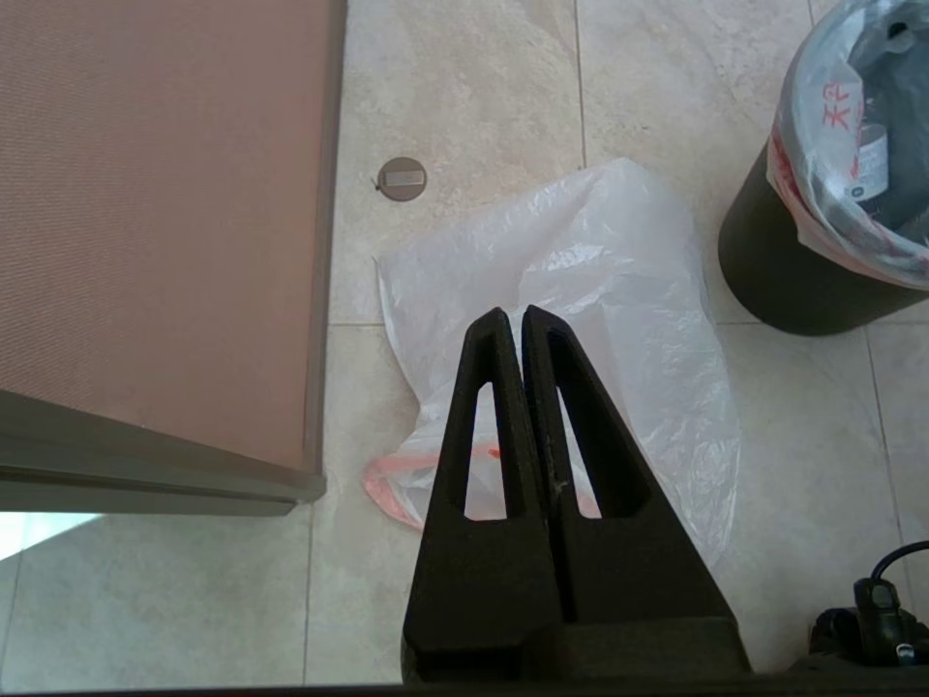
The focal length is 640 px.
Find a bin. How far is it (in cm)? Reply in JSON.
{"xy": [784, 283], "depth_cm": 61.5}
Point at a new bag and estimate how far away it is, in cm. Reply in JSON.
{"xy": [619, 283], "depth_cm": 56.7}
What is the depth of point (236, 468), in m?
0.400
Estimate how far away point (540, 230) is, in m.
0.638
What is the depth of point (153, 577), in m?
0.640
